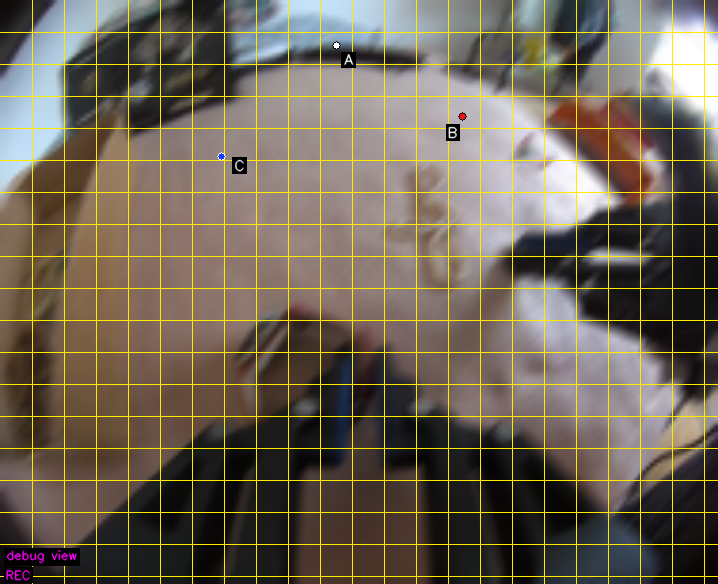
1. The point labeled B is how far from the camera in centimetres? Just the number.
27.8
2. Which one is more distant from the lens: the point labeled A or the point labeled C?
point labeled A
